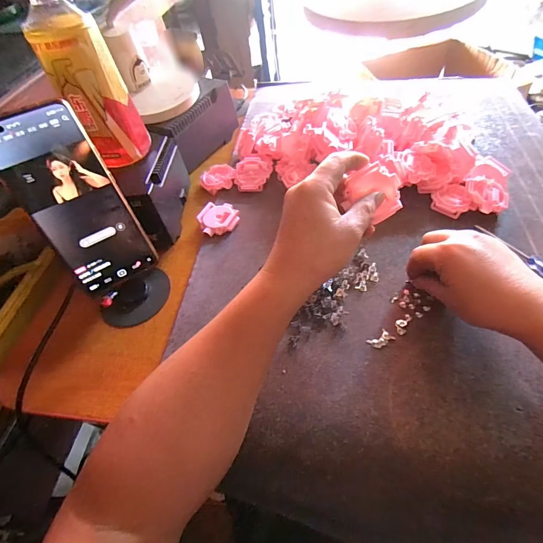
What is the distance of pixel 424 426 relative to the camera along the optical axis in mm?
266

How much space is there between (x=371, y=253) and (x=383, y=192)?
0.104 m

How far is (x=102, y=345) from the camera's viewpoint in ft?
1.179

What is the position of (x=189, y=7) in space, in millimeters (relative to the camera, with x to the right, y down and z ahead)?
(-243, -789, 946)

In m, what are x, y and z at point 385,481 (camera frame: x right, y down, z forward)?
(0.091, 0.166, 0.256)

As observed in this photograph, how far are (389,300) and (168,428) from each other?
238 mm

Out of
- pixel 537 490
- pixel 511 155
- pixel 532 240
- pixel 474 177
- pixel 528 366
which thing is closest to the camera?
pixel 537 490

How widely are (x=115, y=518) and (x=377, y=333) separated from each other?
0.249 metres

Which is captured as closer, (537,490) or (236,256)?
(537,490)

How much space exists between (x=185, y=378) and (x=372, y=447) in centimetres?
16.1

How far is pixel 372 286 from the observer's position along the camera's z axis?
1.157 ft

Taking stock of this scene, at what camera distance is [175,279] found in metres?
0.400

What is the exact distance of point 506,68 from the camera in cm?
98.4

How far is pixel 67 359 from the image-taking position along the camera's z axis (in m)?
0.346

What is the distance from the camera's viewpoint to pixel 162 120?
17.97 inches

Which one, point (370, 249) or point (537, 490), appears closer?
point (537, 490)

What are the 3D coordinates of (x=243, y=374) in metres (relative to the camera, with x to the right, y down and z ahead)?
(-0.021, 0.079, 0.252)

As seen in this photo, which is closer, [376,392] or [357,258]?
[376,392]

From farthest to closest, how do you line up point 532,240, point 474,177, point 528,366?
point 474,177 > point 532,240 > point 528,366

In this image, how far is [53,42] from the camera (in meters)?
0.303

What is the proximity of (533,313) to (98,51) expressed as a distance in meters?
0.468

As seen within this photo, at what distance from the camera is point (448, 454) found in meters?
0.254

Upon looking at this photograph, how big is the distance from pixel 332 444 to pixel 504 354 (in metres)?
0.181
